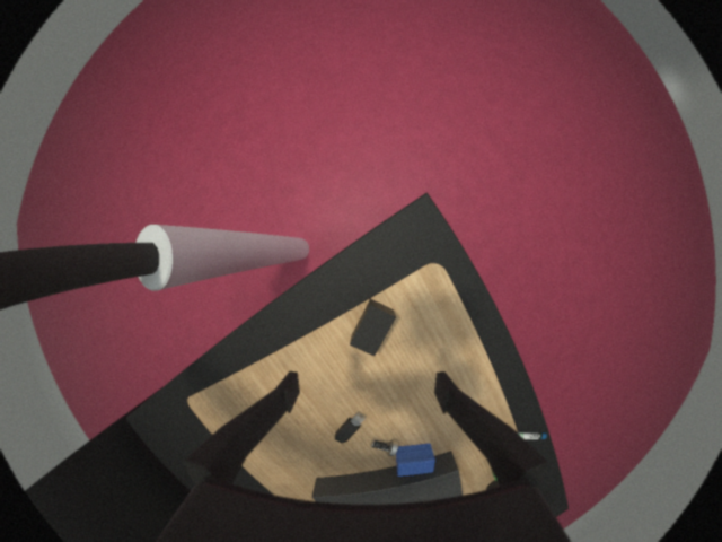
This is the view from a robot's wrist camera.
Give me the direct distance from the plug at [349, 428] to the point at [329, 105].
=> About 115.1 cm
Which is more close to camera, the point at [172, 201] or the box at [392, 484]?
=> The box at [392, 484]
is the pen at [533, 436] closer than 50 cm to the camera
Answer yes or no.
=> Yes
